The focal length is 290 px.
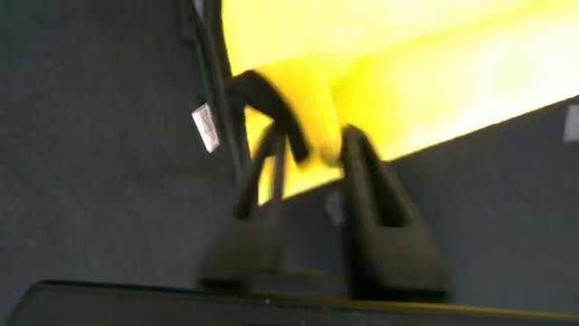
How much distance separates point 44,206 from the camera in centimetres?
17.6

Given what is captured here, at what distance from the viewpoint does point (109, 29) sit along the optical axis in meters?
0.16

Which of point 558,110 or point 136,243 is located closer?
point 136,243

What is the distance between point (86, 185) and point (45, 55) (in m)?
0.08

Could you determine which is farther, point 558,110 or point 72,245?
point 558,110

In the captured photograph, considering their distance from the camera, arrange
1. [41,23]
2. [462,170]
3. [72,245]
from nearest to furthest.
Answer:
[41,23]
[72,245]
[462,170]

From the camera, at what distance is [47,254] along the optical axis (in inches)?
7.15

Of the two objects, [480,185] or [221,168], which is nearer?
[221,168]

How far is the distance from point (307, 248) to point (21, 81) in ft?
0.67

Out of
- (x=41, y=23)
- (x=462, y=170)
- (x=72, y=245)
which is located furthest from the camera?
(x=462, y=170)

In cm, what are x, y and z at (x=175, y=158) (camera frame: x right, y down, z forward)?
(-6.8, -0.2, 18.4)

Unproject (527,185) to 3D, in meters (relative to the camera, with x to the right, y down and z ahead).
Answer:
(0.201, 0.019, 0.238)

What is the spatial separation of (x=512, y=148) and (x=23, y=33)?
1.098ft

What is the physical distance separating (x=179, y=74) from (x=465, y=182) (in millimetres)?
222

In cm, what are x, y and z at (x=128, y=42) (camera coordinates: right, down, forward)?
(-8.9, -6.9, 16.6)

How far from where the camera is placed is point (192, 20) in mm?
170

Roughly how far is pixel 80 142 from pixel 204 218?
8.7 cm

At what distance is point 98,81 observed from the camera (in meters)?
0.17

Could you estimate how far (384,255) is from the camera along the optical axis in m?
0.08

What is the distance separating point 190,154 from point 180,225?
49mm

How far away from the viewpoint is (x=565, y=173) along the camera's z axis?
0.24 meters

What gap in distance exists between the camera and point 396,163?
214mm

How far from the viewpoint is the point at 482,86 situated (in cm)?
18.1
